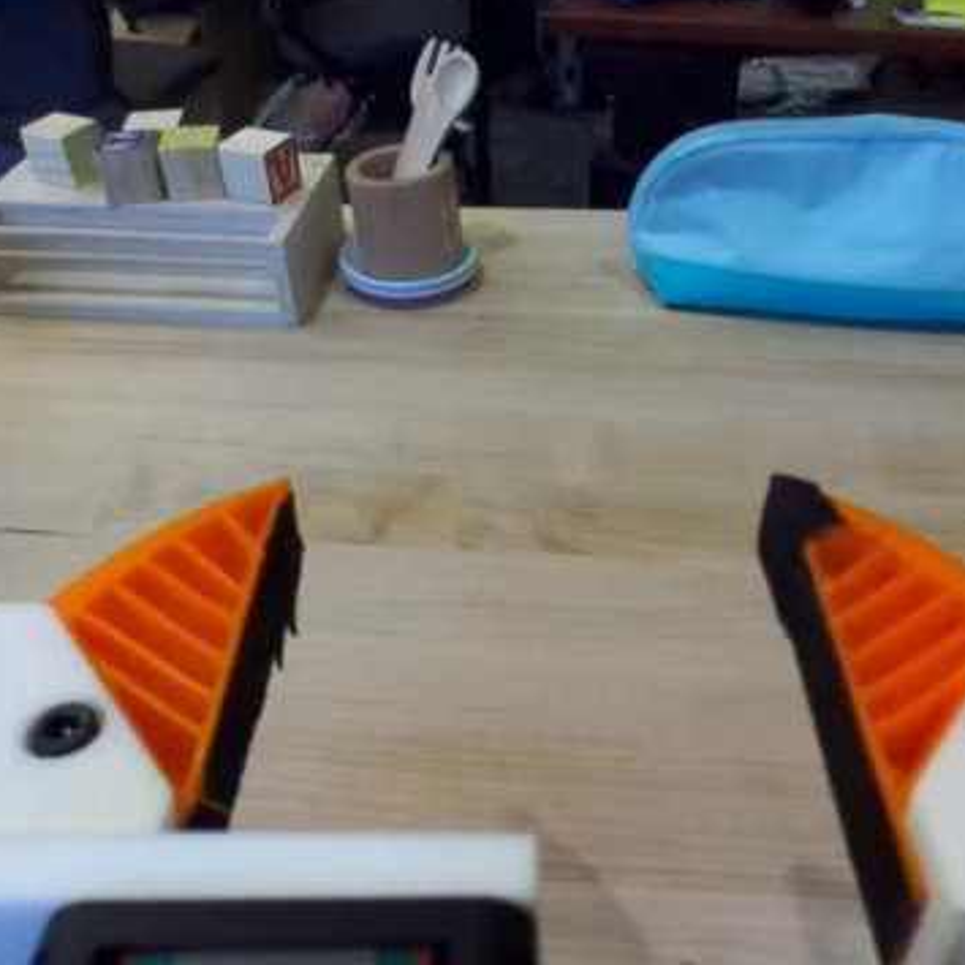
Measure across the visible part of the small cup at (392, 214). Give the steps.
True size ≈ 5.5 cm
Endpoints: (354, 220), (457, 205)
Apparent size = √((457 − 354)² + (220 − 205)²) = 104 px
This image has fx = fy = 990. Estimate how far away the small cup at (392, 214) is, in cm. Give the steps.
Depth = focal length × true size / apparent size = 990 × 5.5 / 104 = 52.4 cm
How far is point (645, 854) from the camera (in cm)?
30.2
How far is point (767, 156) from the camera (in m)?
0.502
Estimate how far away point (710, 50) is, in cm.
138.6
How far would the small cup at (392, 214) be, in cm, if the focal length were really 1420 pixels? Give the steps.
Depth = focal length × true size / apparent size = 1420 × 5.5 / 104 = 75.1 cm
